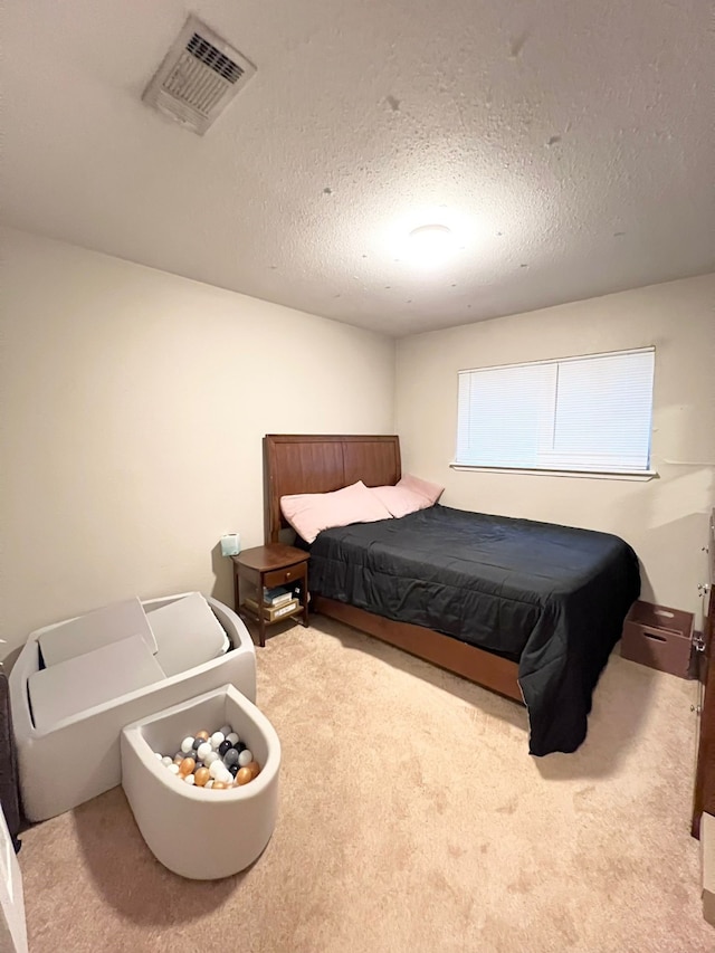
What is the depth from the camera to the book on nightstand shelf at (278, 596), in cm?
264.6
